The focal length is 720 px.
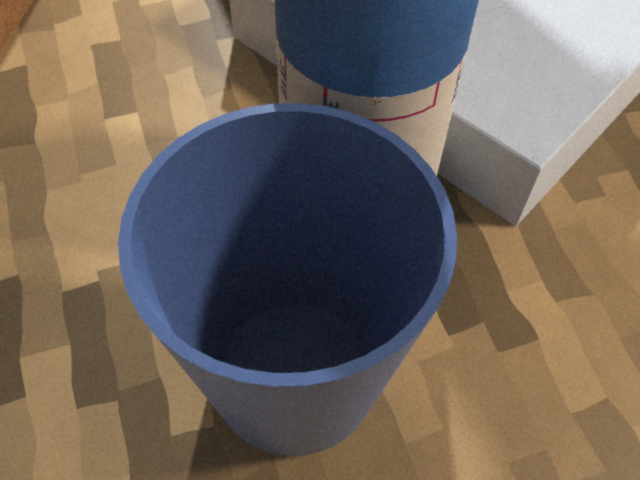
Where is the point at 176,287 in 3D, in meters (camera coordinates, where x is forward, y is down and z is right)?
(0.208, 0.014, -0.041)

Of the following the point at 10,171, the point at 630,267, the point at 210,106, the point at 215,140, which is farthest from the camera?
the point at 210,106

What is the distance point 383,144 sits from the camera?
0.194 meters

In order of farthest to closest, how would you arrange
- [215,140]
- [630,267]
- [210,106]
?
[210,106] > [630,267] > [215,140]

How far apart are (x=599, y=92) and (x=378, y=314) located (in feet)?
0.424

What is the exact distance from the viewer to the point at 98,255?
0.282 meters

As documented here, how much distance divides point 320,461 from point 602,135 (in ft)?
0.626

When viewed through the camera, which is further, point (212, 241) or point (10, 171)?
point (10, 171)

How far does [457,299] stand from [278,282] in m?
0.070

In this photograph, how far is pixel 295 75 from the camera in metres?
0.208

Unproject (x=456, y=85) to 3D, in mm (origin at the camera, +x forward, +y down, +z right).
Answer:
(218, -47, 41)

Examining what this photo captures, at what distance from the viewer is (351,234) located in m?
0.228

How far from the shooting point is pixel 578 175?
1.005 feet

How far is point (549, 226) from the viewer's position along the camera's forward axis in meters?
0.292

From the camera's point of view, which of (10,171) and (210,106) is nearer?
(10,171)

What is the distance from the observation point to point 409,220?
7.85 inches

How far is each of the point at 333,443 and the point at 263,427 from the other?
0.044 m

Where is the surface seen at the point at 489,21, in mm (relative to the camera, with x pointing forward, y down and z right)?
(302, -92, 71)

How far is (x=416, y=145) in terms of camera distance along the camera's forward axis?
0.733ft

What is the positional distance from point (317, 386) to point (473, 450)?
107mm

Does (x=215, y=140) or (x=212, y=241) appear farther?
(x=212, y=241)

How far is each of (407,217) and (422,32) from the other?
50 mm

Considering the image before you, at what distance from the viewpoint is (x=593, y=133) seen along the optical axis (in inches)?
11.87
